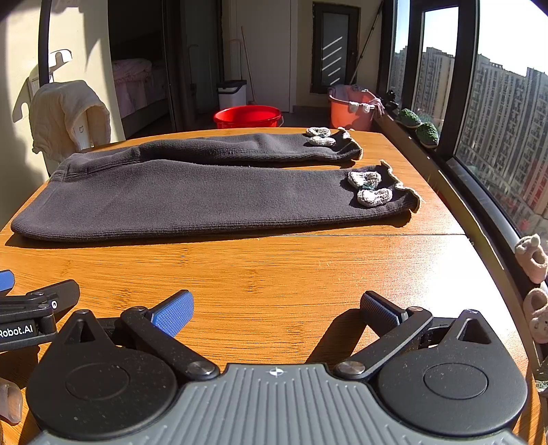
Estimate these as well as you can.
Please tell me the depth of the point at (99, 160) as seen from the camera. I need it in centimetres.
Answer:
27.1 cm
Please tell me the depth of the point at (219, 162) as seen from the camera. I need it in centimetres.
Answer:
28.1 cm
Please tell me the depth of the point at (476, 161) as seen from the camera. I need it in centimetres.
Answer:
88.0 cm
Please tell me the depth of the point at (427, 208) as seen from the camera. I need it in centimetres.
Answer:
23.6 cm
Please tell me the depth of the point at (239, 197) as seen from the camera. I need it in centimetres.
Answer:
23.5 cm
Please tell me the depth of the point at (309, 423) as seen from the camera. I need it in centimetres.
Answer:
4.0 cm
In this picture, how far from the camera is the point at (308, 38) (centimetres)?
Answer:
183.7 cm
